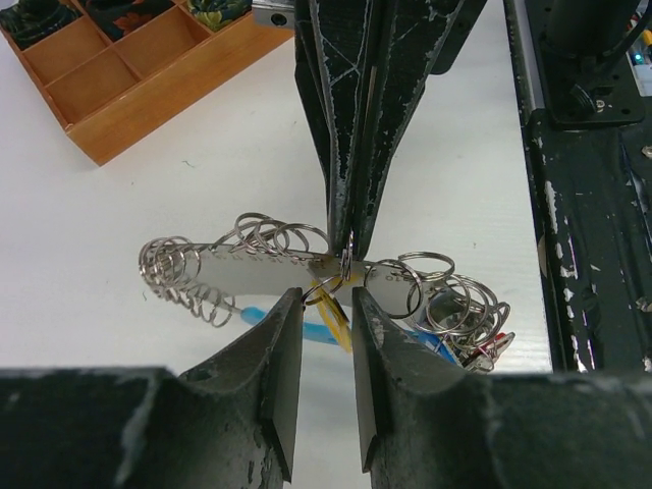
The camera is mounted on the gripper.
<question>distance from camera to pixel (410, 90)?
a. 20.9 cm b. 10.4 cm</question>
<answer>b</answer>
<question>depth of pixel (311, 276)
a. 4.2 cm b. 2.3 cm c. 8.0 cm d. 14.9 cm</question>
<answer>d</answer>
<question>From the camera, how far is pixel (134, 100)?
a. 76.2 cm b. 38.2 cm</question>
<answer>b</answer>
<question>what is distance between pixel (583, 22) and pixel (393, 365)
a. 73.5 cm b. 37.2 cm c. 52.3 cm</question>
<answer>b</answer>
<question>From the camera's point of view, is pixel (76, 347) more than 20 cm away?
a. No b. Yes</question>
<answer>b</answer>
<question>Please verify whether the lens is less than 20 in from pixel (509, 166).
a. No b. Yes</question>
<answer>b</answer>
